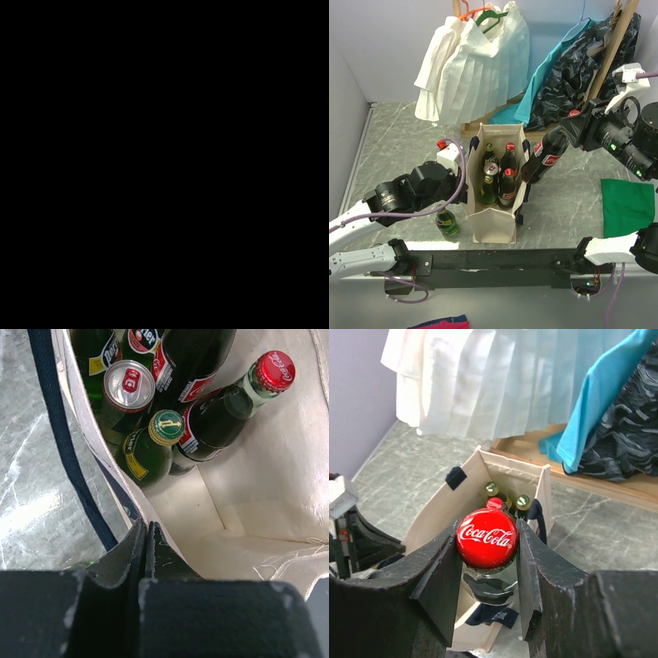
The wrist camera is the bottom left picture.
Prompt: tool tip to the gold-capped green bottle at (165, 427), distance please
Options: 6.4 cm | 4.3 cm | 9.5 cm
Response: 9.5 cm

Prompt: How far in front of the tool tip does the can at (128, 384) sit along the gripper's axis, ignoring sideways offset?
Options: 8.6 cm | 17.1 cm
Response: 17.1 cm

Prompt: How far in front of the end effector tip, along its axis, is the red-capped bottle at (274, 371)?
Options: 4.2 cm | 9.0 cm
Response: 9.0 cm

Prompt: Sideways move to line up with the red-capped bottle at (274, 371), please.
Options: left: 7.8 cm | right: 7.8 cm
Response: right: 7.8 cm

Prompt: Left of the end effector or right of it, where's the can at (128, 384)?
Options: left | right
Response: left

